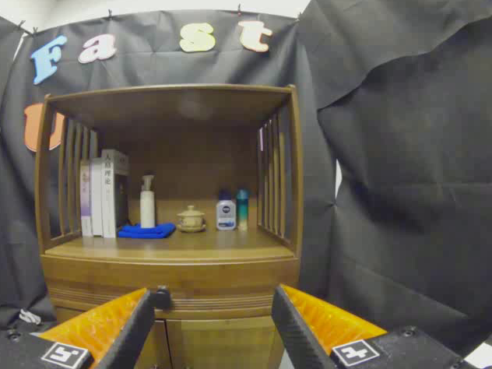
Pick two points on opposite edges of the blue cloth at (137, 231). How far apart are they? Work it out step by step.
Physical span ≈ 16.4 cm
Edges: (118, 233), (174, 230)
Apparent span = √((174 − 118)² + (233 − 230)²) = 56 px
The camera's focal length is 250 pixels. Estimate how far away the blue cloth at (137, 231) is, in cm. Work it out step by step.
Distance = focal length × physical span / apparent span = 250 × 16.4 / 56 = 73.2 cm
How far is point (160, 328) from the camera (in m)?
0.463
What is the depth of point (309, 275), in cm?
110.9
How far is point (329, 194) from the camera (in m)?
1.113
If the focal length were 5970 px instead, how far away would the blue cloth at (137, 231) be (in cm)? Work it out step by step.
Distance = focal length × physical span / apparent span = 5970 × 16.4 / 56 = 1748.4 cm
